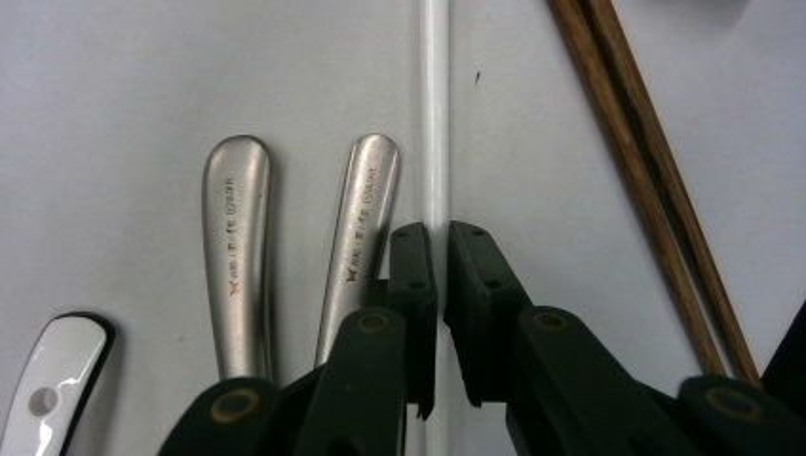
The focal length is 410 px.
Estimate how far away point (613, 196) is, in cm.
11.1
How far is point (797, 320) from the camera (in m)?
0.113
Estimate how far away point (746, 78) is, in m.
0.111
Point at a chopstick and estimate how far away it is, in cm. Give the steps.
Position in the image: (586, 18)
Edges: (636, 200), (681, 181)
Apparent size = √((681 − 636)² + (200 − 181)²) = 49 px
Physical size ≈ 1.3 cm
Distance = focal length × physical size ÷ apparent size = 410 × 1.3 ÷ 49 = 10.9 cm
